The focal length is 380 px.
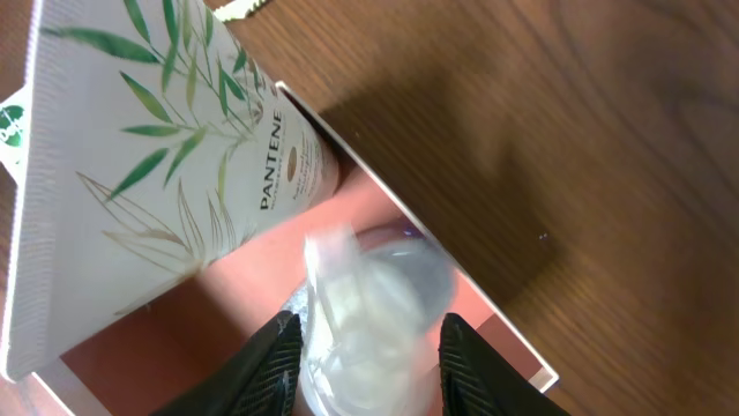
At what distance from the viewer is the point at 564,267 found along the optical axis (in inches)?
10.29

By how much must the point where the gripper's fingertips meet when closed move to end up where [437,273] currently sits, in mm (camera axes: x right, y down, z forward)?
(50, 12, 168)

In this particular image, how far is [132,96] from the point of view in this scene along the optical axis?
2.70 inches

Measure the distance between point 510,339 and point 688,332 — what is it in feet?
0.479

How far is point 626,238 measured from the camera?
0.849 ft

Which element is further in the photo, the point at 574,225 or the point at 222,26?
the point at 574,225

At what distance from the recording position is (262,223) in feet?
0.407

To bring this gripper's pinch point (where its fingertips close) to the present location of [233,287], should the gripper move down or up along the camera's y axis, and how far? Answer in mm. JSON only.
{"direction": "down", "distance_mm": 24}

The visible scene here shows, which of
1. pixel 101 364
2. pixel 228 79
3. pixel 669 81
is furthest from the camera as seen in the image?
pixel 669 81

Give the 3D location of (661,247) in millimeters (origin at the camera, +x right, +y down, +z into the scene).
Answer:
(205, 29, 258)

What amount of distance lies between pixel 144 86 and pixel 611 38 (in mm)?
291

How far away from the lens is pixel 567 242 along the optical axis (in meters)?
0.260

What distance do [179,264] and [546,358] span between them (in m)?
0.266

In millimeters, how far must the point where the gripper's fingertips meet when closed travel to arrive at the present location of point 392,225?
173

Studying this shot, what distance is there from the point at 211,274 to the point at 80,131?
0.754ft

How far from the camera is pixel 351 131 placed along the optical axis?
0.262 metres

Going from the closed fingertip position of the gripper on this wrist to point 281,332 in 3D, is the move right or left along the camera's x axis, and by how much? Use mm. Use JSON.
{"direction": "left", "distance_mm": 18}

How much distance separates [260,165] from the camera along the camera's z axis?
0.114 metres

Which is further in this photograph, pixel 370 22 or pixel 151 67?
pixel 370 22

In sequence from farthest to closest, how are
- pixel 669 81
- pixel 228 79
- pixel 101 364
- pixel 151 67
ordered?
pixel 669 81 → pixel 101 364 → pixel 228 79 → pixel 151 67

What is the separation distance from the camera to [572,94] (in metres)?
0.255

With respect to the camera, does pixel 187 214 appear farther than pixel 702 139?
No

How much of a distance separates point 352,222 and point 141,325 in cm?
16.4

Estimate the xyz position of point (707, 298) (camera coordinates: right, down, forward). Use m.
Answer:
(0.238, 0.064, 0.259)

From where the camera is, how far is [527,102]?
256 mm

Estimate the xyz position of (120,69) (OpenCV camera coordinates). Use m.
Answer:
(-0.043, -0.024, 0.065)

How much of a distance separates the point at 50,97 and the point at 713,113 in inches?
13.68
